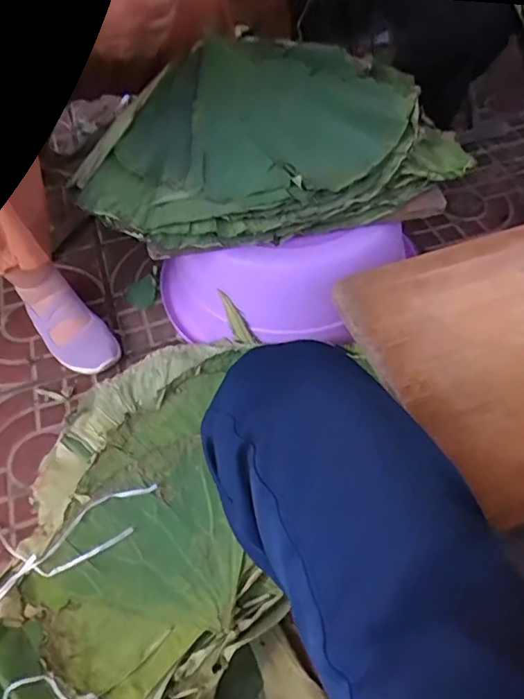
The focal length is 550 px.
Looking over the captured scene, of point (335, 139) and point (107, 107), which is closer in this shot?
point (335, 139)

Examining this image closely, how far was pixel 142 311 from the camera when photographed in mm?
1044

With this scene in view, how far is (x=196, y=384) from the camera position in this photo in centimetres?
88.2

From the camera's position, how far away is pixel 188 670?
601 millimetres

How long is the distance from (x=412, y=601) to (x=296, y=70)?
828 millimetres

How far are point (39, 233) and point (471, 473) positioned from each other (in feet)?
2.20

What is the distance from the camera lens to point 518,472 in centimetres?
52.6

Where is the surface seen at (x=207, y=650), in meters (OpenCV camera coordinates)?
(-0.059, 0.329, 0.603)

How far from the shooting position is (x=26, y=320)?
1.05 metres

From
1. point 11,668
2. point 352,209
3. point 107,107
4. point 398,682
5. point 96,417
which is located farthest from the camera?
point 107,107

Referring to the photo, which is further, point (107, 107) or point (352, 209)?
point (107, 107)

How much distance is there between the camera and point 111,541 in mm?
727

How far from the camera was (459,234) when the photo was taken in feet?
3.86

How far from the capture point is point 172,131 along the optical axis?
2.718 ft

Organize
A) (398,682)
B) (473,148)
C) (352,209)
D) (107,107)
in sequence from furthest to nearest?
(107,107) > (473,148) > (352,209) > (398,682)

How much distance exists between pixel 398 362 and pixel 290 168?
35.9 centimetres

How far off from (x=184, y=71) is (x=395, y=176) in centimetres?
36.8

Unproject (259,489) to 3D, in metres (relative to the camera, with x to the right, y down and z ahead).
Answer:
(-0.001, 0.085, 0.333)

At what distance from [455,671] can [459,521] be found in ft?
0.33

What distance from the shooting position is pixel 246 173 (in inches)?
31.36

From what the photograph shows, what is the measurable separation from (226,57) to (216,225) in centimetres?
33.3

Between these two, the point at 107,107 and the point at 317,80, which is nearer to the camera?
the point at 317,80

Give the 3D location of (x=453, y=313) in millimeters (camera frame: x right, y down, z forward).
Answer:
(217, -40, 626)
